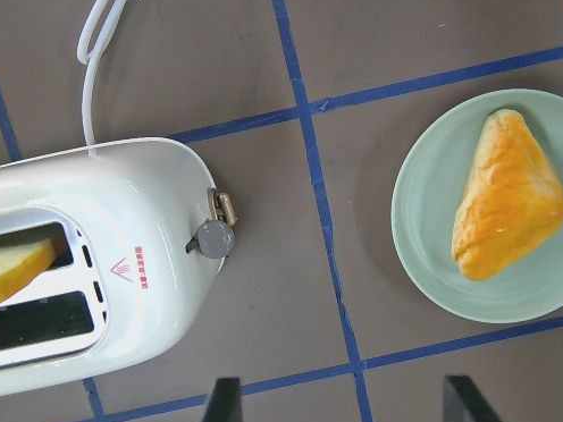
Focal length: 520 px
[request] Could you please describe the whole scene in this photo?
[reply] A white toaster with a cord sits on the left, with a piece of yellowish toy-like bread in one of its slots. On the right, a pale green plate holds a golden, roughly triangular bread-like item. Both rest on a brownish-grey surface marked with a grid of dark blue lines, and two dark gripper tips show at the bottom edge.
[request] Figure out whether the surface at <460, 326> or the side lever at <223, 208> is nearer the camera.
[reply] The side lever at <223, 208>
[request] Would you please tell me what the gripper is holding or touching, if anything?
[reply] The gripper doesn't appear to be holding anything, as the space between its two dark tips is empty.
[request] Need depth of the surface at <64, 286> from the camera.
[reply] About 31.1 centimetres
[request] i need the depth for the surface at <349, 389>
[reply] About 49.5 centimetres
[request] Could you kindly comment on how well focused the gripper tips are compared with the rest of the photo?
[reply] The dark gripper tips at the bottom edge look blurry, while the rest of the scene is fairly clear.
